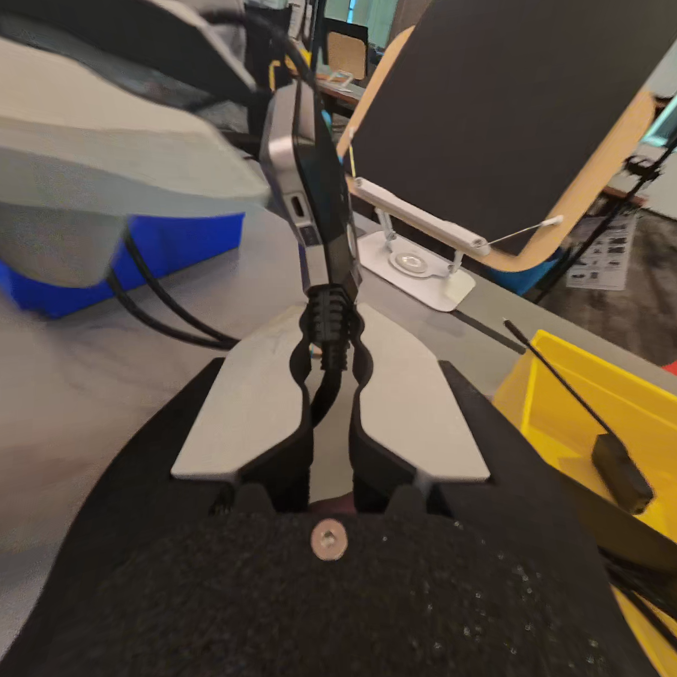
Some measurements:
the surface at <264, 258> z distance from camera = 48.5 centimeters
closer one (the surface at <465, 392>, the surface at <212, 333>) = the surface at <465, 392>
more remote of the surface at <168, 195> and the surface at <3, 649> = the surface at <3, 649>
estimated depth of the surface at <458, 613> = 4.3 centimeters
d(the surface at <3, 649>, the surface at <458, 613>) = 27.0 centimeters
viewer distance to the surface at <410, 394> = 8.2 centimeters
